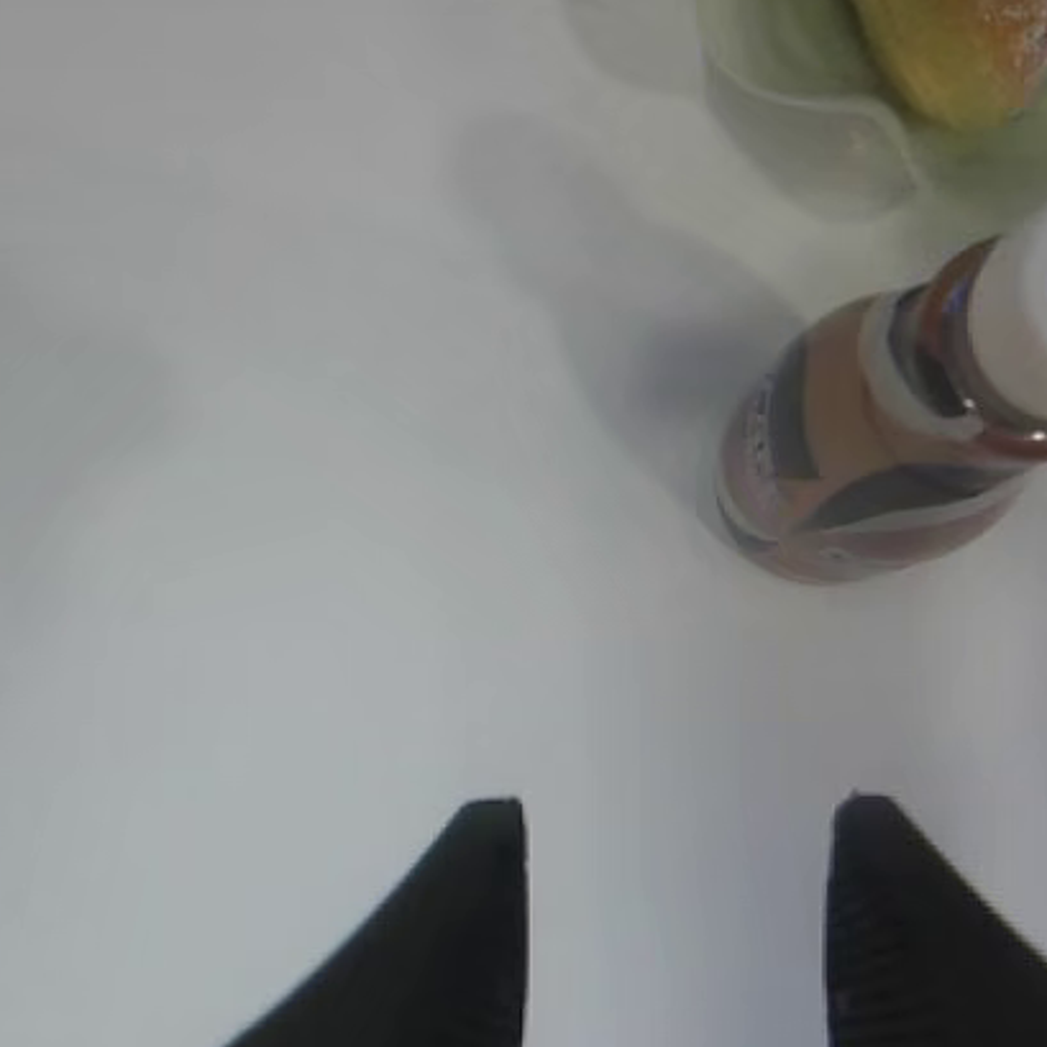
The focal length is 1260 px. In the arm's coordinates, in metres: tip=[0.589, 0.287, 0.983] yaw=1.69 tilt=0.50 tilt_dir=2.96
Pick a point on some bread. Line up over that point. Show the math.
Bread: at (966, 49)
Spot straight below the gripper: (537, 767)
Gap right in the image: about 0.099 m
Gap up in the image: about 0.179 m
Image right, in the arm's axes = (cos(yaw), sin(yaw)) = (cos(1.69), sin(1.69)) = (-0.119, 0.993)
Image up, in the arm's axes = (-sin(yaw), cos(yaw)) = (-0.993, -0.119)
Move = gap right * image right + gap up * image up = 0.099 * (-0.119, 0.993) + 0.179 * (-0.993, -0.119) = (-0.190, 0.077) m
Goal = tip + move = (0.589, 0.287) + (-0.190, 0.077) = (0.399, 0.364) m
Distance to move = sqrt((-0.190)^2 + 0.077^2) = 0.205 m
Lined up to begin with (within 0.02 m)? 0.205 >= 0.02, so no
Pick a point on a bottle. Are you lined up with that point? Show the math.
Bottle: at (897, 431)
Spot straight below the gripper: (537, 767)
Gap right in the image: about 0.056 m
Gap up in the image: about 0.067 m
Image right, in the arm's axes = (cos(yaw), sin(yaw)) = (cos(1.69), sin(1.69)) = (-0.119, 0.993)
Image up, in the arm's axes = (-sin(yaw), cos(yaw)) = (-0.993, -0.119)
Move = gap right * image right + gap up * image up = 0.056 * (-0.119, 0.993) + 0.067 * (-0.993, -0.119) = (-0.073, 0.048) m
Goal = tip + move = (0.589, 0.287) + (-0.073, 0.048) = (0.516, 0.335) m
Distance to move = sqrt((-0.073)^2 + 0.048^2) = 0.087 m
Lined up (within 0.02 m)? 0.087 >= 0.02, so no
